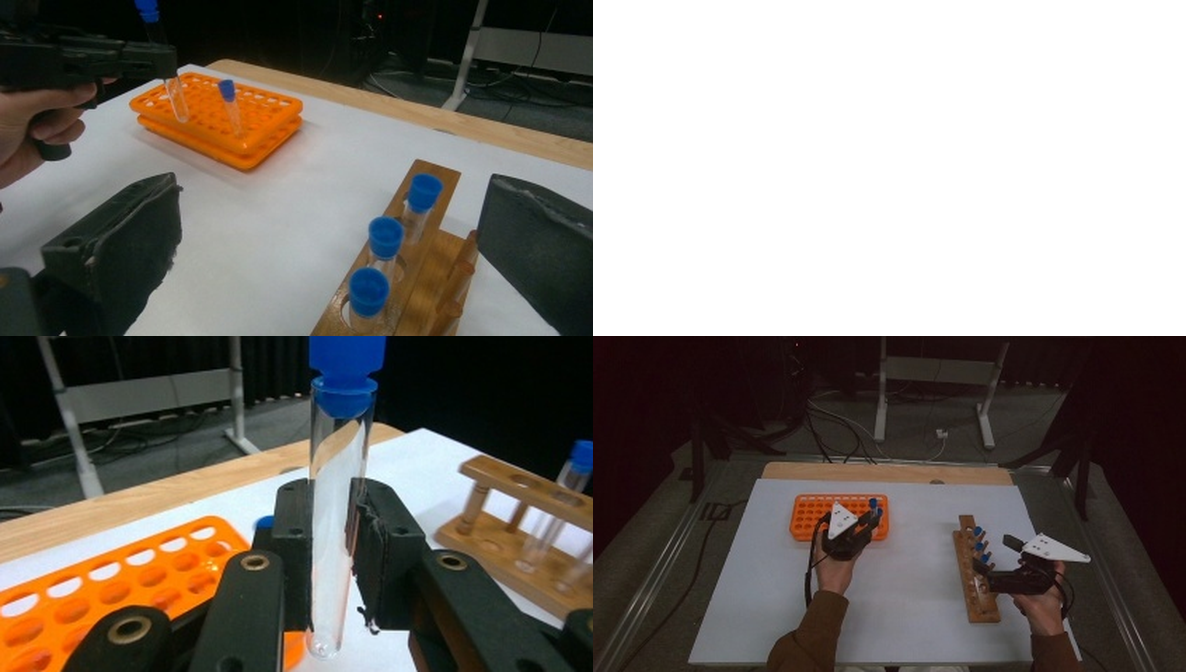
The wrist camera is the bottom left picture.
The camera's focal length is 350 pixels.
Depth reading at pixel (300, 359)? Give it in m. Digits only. 2.4
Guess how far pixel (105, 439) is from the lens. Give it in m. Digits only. 1.8
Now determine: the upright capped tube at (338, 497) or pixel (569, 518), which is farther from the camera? pixel (569, 518)
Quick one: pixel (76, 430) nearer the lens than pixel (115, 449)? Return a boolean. True
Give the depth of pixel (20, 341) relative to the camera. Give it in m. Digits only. 1.6
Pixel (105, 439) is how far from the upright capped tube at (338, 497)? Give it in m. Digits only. 2.0
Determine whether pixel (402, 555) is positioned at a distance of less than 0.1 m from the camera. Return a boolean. True
